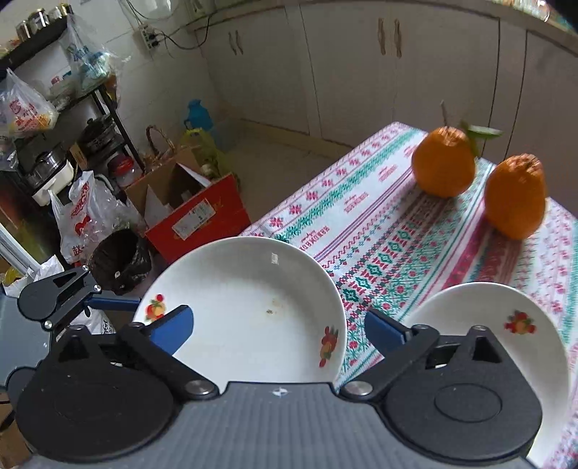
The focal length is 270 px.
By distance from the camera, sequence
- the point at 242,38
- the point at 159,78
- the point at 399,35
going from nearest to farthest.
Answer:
the point at 399,35, the point at 242,38, the point at 159,78

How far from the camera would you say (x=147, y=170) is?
1101mm

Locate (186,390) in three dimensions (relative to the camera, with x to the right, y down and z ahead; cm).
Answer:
(-2.2, 3.4, 5.5)

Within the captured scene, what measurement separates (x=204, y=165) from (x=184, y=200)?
0.222m

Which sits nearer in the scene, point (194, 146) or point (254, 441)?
point (254, 441)

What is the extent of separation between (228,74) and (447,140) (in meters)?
1.496

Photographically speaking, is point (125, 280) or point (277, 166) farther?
point (277, 166)

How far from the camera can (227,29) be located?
104.0cm

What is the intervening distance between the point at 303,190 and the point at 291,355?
20.2 centimetres

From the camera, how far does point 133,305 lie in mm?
216

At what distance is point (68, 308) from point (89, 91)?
3.567 feet

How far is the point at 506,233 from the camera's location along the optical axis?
212mm

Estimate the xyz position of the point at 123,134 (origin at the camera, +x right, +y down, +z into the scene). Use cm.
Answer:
(-73.6, -53.5, 102.7)

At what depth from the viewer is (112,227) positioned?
3.017ft

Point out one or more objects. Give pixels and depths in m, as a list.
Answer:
- red cardboard box (202, 217): 0.763 m
- dark metal shelf rack (121, 130): 1.008 m

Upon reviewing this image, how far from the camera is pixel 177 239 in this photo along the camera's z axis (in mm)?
744

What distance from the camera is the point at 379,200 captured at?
290 mm

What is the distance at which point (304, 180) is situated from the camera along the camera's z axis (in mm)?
1230
